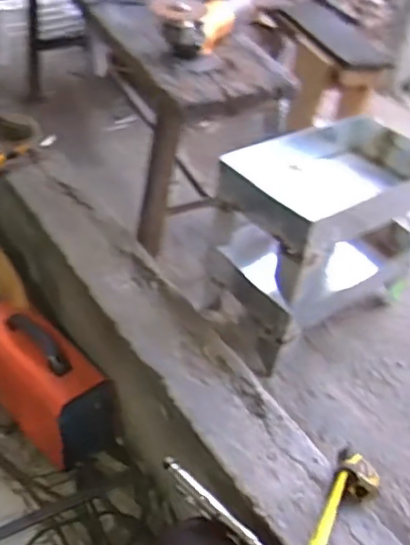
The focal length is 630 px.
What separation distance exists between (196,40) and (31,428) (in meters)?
0.796

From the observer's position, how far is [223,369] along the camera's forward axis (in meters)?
1.016

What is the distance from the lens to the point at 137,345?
3.389ft

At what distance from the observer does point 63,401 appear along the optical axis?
3.774 feet

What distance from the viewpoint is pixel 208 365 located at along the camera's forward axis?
3.356 feet

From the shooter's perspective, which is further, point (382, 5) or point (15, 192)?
point (382, 5)

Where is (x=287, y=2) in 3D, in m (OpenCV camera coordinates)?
(0.206, -0.669, 1.642)

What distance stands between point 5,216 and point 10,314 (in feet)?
1.055

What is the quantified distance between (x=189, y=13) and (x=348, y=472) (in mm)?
786

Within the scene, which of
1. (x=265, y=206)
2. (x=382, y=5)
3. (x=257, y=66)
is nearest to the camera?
(x=265, y=206)

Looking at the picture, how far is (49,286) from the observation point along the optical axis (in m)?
1.376

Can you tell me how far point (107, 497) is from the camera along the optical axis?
120.0 centimetres

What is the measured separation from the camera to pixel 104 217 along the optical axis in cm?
126.0

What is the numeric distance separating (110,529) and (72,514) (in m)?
0.078

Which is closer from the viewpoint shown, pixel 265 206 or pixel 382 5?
pixel 265 206

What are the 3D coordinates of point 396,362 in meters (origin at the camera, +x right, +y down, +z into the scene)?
(0.370, 0.175, 1.202)

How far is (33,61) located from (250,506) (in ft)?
4.353

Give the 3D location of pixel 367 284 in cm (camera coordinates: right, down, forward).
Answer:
(33.5, 2.7, 129.8)

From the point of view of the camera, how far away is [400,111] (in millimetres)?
1879

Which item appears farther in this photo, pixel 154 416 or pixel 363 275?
pixel 363 275

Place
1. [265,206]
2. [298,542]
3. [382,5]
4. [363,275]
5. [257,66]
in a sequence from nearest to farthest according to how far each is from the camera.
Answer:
1. [298,542]
2. [265,206]
3. [257,66]
4. [363,275]
5. [382,5]

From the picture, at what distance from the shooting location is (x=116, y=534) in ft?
3.776

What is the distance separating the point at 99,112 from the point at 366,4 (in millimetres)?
1151
